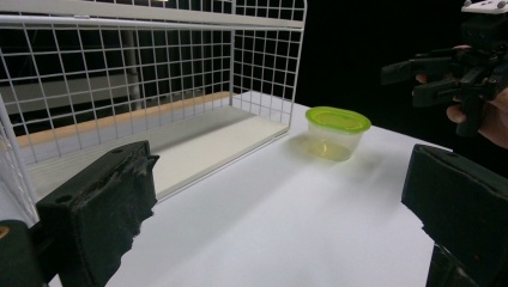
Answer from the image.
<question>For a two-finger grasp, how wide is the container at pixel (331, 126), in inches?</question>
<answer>About 3.0 inches.</answer>
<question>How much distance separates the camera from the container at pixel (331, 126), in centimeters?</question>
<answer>About 37.6 centimeters.</answer>
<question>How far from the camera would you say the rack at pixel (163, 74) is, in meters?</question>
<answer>About 0.537 meters.</answer>
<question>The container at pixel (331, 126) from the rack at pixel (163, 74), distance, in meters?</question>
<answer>About 0.359 meters.</answer>
